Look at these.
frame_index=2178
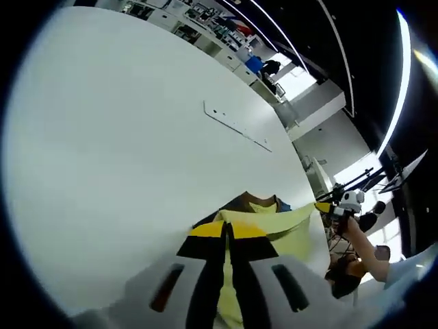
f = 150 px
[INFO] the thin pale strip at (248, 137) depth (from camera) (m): 0.396
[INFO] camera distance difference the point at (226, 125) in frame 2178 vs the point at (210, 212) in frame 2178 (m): 0.160
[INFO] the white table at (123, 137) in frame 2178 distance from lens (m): 0.143
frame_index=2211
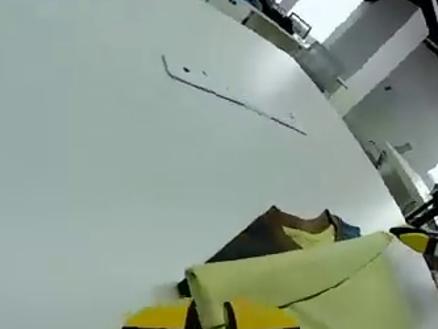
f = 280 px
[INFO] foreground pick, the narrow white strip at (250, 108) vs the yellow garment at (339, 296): yellow garment
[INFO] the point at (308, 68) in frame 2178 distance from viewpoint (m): 4.265
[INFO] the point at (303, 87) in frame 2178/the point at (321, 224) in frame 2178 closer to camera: point at (321, 224) in frame 2178
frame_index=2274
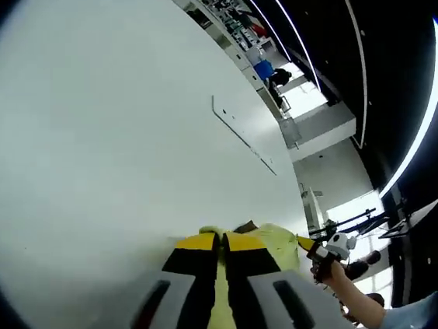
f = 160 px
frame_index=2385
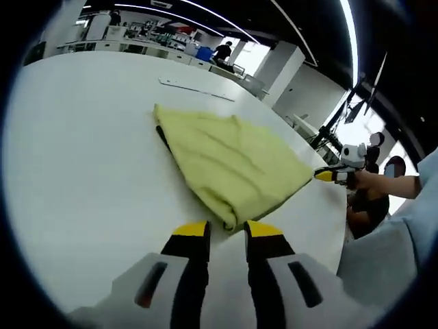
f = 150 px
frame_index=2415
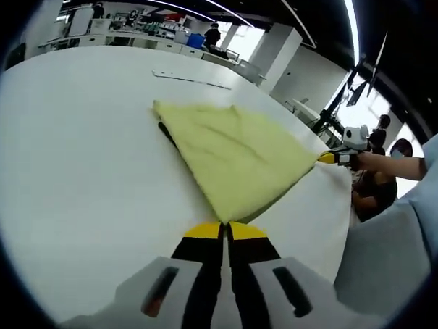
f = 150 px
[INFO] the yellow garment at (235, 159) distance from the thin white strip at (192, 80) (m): 0.337
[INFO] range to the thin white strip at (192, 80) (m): 0.409
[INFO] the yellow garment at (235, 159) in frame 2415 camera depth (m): 0.203
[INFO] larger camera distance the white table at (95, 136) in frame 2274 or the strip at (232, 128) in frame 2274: strip
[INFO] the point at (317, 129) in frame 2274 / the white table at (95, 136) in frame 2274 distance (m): 4.606
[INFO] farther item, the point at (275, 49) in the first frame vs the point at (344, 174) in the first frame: point at (275, 49) in the first frame
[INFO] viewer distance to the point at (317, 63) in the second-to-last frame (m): 3.303
